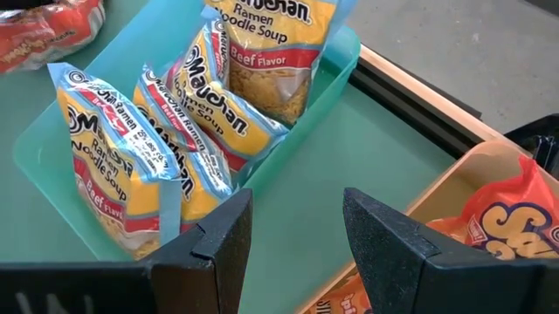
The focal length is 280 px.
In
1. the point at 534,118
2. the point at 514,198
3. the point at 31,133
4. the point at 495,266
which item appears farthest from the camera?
the point at 534,118

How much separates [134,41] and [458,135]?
0.29m

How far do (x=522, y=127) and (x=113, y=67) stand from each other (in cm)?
36.9

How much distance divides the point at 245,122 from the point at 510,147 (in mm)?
172

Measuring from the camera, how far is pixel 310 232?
0.25 meters

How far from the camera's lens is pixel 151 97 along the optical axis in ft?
0.70

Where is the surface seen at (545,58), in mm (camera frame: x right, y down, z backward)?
(995, -369, -1059)

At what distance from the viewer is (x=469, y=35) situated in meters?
1.12

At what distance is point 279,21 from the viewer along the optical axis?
225mm

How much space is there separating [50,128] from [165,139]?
0.12 m

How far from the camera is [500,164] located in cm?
18.6

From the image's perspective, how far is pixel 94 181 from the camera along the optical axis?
0.21 m

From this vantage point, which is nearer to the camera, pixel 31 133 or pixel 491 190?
pixel 491 190

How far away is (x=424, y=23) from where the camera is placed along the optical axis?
1.17m

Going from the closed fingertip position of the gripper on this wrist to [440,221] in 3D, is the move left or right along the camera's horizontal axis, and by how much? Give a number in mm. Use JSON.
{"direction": "right", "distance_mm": 103}

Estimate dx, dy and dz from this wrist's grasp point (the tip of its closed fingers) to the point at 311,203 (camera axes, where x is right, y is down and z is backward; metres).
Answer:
(0.019, 0.022, -0.146)

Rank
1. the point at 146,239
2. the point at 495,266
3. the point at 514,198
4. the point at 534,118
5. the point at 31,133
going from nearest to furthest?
the point at 495,266
the point at 514,198
the point at 146,239
the point at 31,133
the point at 534,118

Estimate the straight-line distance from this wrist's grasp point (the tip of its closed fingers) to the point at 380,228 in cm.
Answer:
3.4

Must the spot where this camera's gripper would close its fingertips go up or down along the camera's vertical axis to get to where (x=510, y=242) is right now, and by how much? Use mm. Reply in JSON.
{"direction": "down", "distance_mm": 31}

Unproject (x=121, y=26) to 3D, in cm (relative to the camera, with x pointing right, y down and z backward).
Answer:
(-18.2, -15.4, -33.5)

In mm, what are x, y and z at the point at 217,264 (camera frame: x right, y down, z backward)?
(-13, 23, -62)

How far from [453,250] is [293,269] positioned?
19.8 centimetres

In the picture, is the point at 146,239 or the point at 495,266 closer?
the point at 495,266

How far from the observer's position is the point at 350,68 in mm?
225

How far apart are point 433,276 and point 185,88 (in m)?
0.20

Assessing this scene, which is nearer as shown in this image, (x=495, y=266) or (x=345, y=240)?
(x=495, y=266)

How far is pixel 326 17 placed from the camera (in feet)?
0.69
